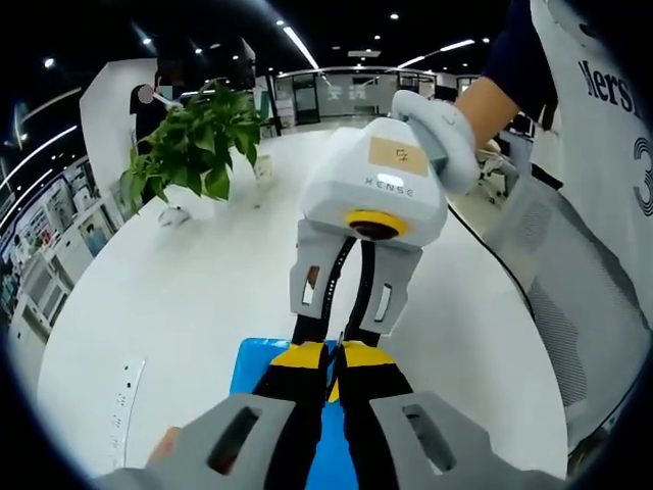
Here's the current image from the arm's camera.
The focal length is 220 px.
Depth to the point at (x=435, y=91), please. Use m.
~3.339 m
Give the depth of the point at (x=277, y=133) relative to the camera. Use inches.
~61.5 in
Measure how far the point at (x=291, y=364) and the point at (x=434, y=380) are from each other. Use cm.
~18.3 cm
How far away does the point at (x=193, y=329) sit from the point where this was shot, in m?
~0.247 m
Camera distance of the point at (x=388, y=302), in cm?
~13.7 cm
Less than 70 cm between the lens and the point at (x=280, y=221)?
Yes
